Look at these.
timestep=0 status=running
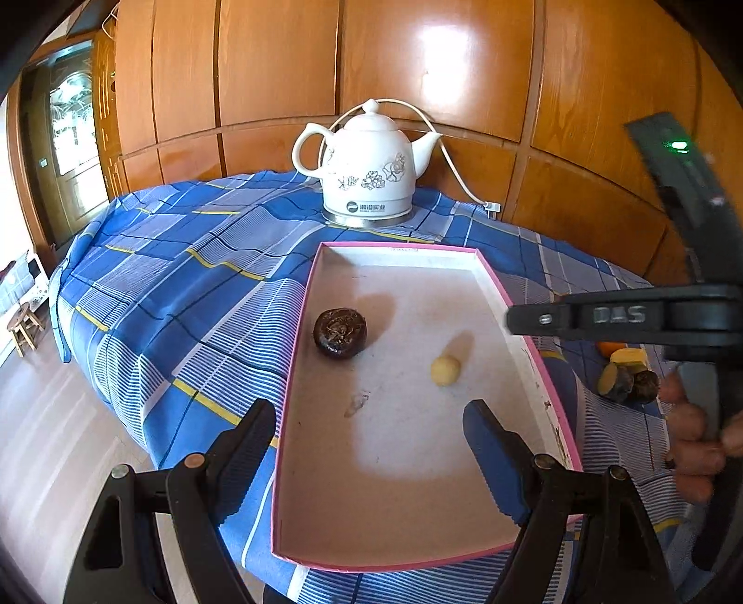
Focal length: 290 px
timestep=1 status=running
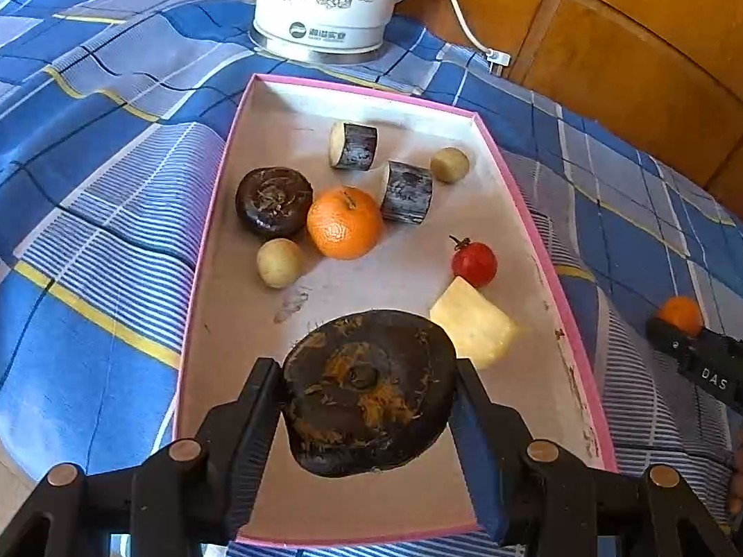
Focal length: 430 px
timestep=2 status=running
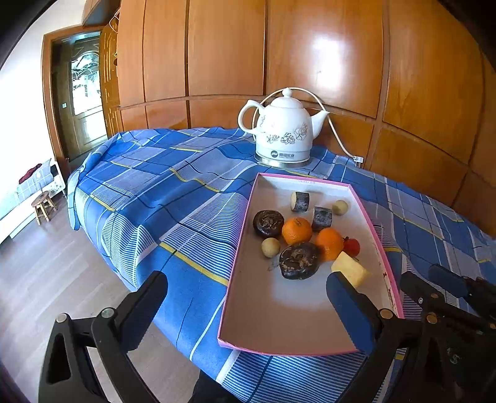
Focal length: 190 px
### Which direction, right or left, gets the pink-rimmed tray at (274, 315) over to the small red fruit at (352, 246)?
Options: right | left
right

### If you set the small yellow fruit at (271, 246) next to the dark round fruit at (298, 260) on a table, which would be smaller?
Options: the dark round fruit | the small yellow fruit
the small yellow fruit

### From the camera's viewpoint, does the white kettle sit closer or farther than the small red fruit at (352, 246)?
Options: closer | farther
farther

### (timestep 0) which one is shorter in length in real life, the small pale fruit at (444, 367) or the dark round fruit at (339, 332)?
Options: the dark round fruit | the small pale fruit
the small pale fruit

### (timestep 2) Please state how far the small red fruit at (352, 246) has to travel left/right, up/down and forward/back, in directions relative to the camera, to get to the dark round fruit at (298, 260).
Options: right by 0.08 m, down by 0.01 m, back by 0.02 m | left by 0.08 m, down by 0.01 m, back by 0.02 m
left by 0.08 m, down by 0.01 m, back by 0.02 m

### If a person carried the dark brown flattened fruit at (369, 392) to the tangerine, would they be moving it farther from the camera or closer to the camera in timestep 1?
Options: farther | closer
farther

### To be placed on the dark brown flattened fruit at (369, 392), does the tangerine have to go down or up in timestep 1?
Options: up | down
down

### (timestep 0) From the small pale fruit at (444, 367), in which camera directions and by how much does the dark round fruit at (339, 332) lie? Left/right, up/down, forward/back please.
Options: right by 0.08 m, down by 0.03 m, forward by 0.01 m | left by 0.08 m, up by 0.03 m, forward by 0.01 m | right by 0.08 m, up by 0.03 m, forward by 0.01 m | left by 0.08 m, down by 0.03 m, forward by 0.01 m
left by 0.08 m, up by 0.03 m, forward by 0.01 m

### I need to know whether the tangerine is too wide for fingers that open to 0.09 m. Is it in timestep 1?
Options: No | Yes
No

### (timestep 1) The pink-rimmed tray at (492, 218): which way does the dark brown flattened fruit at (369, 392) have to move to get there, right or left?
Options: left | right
right

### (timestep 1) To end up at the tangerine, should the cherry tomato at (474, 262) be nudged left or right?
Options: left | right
left

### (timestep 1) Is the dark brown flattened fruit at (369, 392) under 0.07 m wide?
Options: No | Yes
Yes

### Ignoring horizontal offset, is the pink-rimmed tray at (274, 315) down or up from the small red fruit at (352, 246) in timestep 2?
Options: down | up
down

